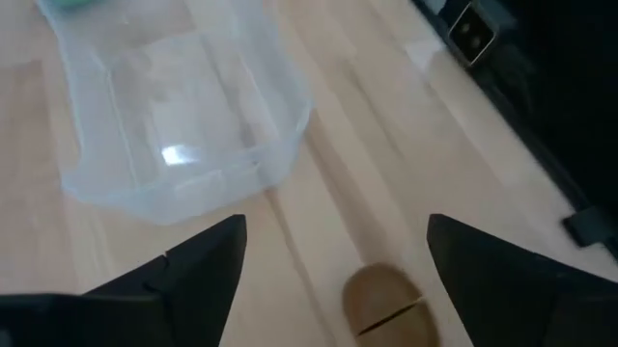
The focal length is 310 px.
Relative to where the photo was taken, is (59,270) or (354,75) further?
(354,75)

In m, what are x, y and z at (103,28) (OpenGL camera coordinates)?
(-0.199, 0.143, -0.297)

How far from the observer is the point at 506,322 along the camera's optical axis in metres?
0.071

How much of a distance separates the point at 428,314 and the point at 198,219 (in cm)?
16.9

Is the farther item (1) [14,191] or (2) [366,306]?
(1) [14,191]

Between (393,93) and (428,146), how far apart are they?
2.37 inches

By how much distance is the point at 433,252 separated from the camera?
0.340 feet

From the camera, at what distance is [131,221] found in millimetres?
228

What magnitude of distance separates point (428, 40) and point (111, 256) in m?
0.346

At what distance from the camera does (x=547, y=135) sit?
0.919 ft

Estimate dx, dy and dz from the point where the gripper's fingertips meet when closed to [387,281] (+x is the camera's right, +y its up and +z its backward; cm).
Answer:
(3.7, -4.6, -8.2)

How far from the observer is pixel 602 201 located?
0.259 m

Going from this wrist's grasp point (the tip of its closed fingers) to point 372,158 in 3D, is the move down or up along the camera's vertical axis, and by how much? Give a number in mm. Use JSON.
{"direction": "up", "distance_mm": 35}

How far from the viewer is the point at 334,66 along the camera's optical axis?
0.301 m

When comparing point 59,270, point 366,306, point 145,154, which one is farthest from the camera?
point 145,154

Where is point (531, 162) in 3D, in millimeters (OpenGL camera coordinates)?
(196, 13, -276)

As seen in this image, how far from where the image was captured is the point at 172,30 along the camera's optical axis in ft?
0.992

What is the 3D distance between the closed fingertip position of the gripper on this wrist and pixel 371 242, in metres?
0.135

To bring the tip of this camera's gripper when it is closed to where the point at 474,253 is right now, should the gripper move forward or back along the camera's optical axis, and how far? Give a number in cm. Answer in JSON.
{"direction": "back", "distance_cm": 2.8}

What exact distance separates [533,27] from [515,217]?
16.5 centimetres

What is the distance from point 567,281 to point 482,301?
22mm

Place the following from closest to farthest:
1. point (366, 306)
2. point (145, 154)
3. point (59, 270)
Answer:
point (366, 306)
point (59, 270)
point (145, 154)

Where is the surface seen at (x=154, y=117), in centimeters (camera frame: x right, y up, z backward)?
(-13.2, 5.1, -26.3)

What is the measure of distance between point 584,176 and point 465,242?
0.871ft

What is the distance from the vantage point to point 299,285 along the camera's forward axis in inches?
8.64

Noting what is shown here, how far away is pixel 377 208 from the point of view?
247 mm
